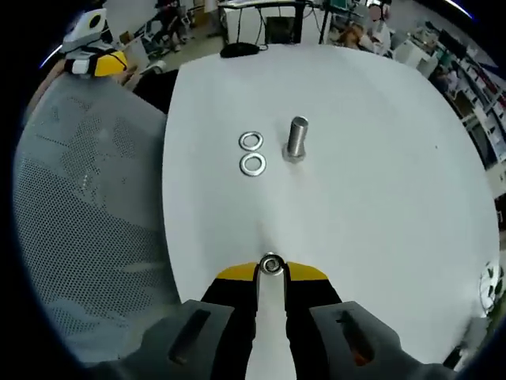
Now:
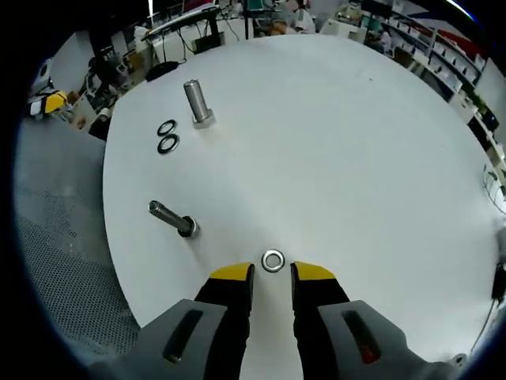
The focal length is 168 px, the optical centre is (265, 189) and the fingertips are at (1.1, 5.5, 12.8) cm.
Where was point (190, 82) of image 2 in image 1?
[299, 124]
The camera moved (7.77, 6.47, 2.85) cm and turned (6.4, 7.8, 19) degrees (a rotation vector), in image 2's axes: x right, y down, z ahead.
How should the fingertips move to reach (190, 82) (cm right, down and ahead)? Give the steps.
Match in image 1: (299, 124)
Lens distortion: too large to triangulate
Estimated depth ~ 14.8 cm
Right of the camera ~ -8.6 cm
Down from the camera ~ -12.1 cm
Offset = (right, down, depth) - fingertips = (-8.6, -12.1, 14.8) - (1.1, 5.5, 12.8) = (-9.7, -17.6, 2.0) cm
Between the fingers? no
